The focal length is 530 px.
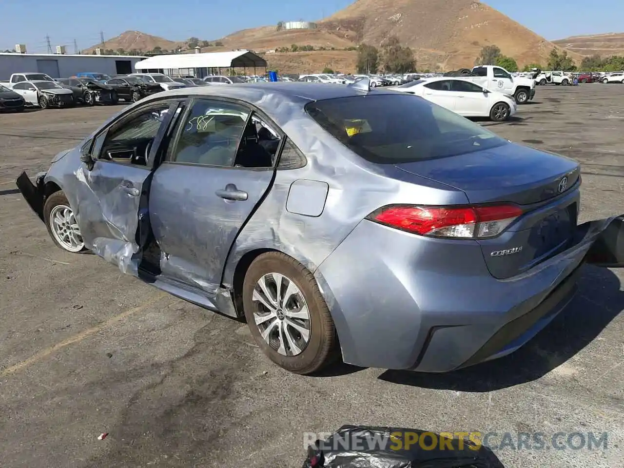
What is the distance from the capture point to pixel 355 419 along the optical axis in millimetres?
2785

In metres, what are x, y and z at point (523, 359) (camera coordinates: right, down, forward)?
(1.32, 0.78, 3.29)

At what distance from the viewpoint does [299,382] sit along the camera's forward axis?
124 inches

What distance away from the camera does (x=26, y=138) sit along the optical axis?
1639 cm

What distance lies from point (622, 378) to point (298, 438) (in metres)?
1.92

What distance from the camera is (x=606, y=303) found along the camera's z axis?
399 centimetres

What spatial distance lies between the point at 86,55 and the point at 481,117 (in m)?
52.4

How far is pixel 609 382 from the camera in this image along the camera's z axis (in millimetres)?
3025

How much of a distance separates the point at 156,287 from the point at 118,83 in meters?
32.6

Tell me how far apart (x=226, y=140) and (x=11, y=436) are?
2.09m

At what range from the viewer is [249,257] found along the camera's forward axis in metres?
3.26

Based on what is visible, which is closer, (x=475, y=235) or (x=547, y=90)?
(x=475, y=235)

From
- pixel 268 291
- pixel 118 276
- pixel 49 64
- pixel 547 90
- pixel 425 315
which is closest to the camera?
pixel 425 315

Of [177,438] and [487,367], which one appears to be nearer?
[177,438]

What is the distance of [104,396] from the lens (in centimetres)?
307

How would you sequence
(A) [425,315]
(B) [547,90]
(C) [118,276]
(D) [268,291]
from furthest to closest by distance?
(B) [547,90] > (C) [118,276] > (D) [268,291] > (A) [425,315]

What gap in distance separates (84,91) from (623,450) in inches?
1354

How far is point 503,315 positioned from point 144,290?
3.09 meters

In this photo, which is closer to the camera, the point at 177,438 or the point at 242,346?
the point at 177,438

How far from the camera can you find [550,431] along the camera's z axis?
2654 mm

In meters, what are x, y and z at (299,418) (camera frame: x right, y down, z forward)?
(-0.07, 0.99, 2.83)

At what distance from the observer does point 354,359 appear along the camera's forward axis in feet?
9.24

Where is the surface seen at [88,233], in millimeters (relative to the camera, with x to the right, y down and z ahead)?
(-1947, -6, 4605)
